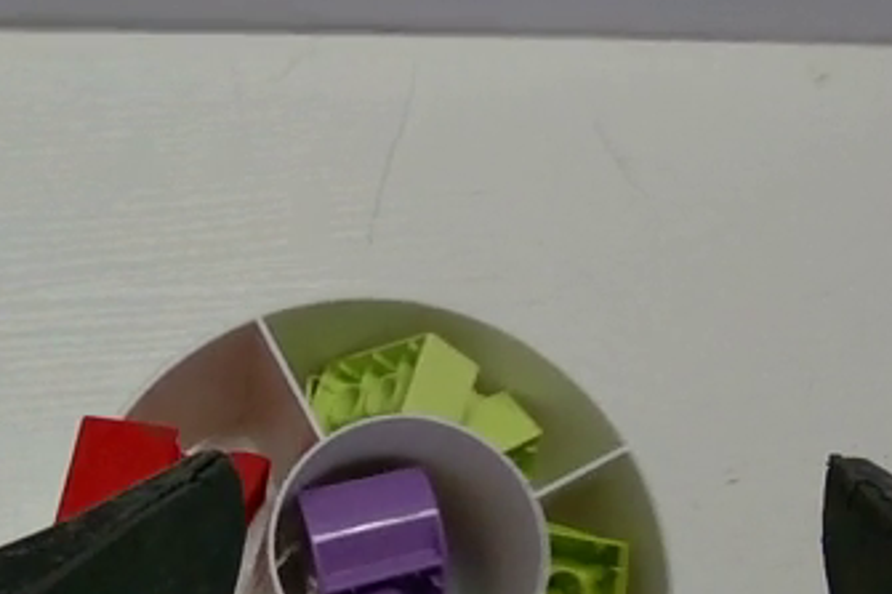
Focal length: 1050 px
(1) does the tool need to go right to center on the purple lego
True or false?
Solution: false
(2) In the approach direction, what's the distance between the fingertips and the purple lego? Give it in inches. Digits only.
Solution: 1.8
